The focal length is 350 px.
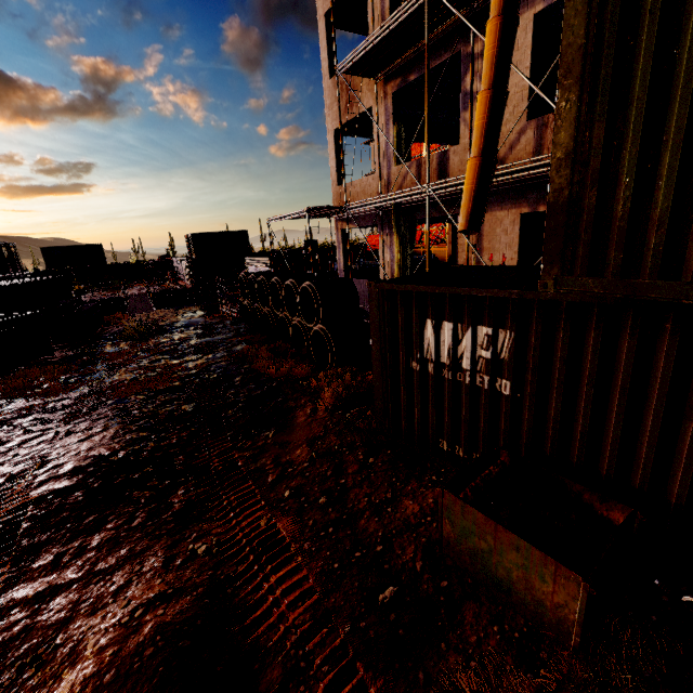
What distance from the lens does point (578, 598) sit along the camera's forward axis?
8.11 feet

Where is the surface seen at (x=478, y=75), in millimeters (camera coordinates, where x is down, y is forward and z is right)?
(-6868, 8773, 3331)

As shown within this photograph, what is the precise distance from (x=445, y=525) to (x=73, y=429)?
297 inches

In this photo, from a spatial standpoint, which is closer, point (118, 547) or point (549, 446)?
point (549, 446)

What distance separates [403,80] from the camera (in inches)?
428

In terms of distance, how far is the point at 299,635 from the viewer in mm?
2871

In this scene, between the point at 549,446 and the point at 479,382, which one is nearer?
the point at 549,446

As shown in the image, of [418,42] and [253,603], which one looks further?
[418,42]

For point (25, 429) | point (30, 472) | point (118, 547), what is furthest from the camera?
point (25, 429)

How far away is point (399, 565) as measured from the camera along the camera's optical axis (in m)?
3.53

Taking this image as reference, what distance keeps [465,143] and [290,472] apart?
953cm

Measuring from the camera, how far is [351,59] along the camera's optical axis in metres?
10.2

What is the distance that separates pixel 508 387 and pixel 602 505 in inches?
53.1

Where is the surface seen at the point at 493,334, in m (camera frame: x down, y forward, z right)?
(-0.14, 3.92, 1.66)

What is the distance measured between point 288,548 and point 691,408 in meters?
3.95

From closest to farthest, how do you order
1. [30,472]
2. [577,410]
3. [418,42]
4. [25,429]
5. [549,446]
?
[577,410] < [549,446] < [30,472] < [25,429] < [418,42]

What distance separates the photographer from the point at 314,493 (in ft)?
15.5

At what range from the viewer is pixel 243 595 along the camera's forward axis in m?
3.27

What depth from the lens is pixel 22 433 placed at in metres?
7.10

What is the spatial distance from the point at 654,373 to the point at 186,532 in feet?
16.9

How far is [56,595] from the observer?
3.50m

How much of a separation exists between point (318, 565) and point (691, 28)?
16.8 feet

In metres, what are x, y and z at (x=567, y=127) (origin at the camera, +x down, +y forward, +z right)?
(-1.87, 2.95, 1.88)
